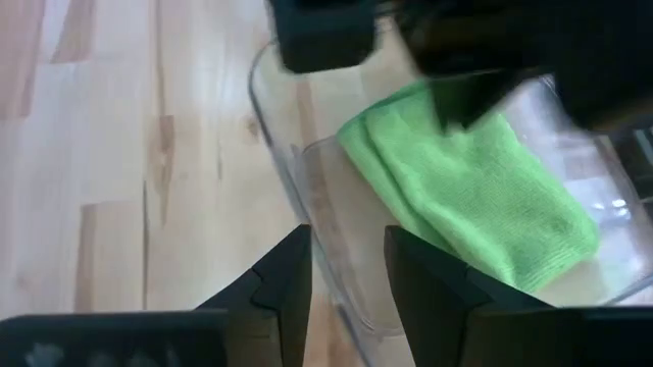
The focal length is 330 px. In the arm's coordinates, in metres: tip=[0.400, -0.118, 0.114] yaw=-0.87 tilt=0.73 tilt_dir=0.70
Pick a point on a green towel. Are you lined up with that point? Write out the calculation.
Green towel: pixel (470, 193)
Going straight down, the gripper lands at: (338, 277)
Offset right in the picture: about 0.089 m
Offset up in the picture: about 0.053 m
Picture right, in the arm's axes = (cos(yaw), sin(yaw)) = (cos(-0.87), sin(-0.87)) = (0.645, -0.764)
Picture up, in the arm's axes = (-sin(yaw), cos(yaw)) = (0.764, 0.645)
Move = offset right * picture right + offset up * picture up = 0.089 * (0.645, -0.764) + 0.053 * (0.764, 0.645) = (0.098, -0.034) m
New position = tip + move = (0.400, -0.118) + (0.098, -0.034) = (0.498, -0.152) m
Length of the move = sqrt(0.098^2 + (-0.034)^2) = 0.104 m
Lined up (within 0.02 m)? 0.104 >= 0.02, so no
